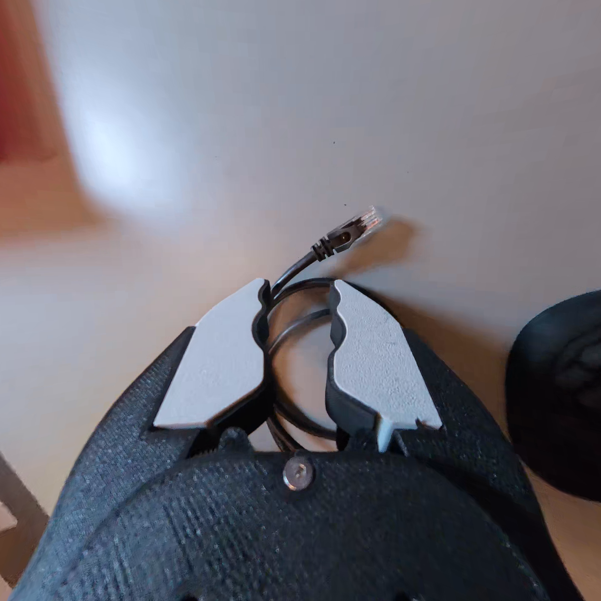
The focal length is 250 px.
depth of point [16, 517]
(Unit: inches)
~10.5 in.

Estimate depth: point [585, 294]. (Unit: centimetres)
~13.6 cm.

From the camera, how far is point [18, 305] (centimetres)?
~20.2 cm.

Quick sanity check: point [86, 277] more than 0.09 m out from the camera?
Yes.

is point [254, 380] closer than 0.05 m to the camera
No.

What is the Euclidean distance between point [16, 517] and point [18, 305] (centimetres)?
~24.5 cm.

